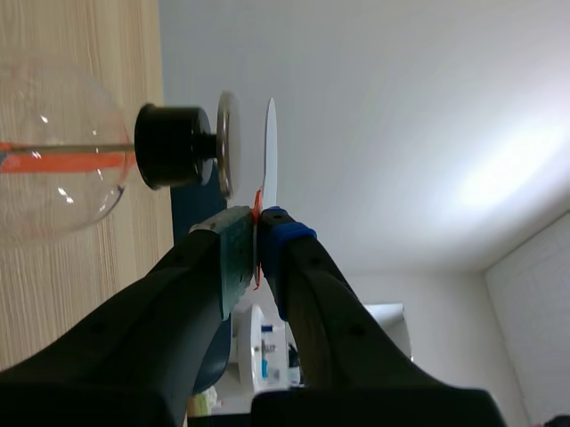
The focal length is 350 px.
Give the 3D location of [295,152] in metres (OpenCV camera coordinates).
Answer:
(0.020, -0.239, 1.413)

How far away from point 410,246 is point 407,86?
136.9cm

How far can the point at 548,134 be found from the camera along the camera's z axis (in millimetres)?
1377

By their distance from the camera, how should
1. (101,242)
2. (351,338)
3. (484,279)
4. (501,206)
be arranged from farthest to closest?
(484,279) → (501,206) → (101,242) → (351,338)

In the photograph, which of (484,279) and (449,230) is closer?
(449,230)

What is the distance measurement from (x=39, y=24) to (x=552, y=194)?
215.7 cm

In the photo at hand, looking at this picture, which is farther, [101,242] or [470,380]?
[470,380]

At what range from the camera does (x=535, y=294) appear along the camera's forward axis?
2.198m

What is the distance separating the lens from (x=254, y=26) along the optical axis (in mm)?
923

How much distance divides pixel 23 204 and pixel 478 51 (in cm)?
121.0

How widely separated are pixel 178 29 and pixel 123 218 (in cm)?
74.2

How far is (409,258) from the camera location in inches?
96.83

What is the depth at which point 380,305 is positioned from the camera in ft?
8.765

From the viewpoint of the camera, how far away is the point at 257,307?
245.1cm

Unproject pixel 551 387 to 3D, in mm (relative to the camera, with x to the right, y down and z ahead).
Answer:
(1585, 1067, 2082)

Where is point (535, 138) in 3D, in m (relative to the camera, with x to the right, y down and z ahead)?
(0.997, -0.298, 1.397)

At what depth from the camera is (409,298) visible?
8.817 feet

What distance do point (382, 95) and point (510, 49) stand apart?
15.55 inches

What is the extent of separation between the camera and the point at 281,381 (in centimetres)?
246.4

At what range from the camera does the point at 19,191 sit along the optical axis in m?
0.230

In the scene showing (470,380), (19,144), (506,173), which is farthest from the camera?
(470,380)

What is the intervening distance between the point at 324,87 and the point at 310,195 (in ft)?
2.184

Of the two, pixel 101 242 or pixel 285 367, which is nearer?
pixel 101 242
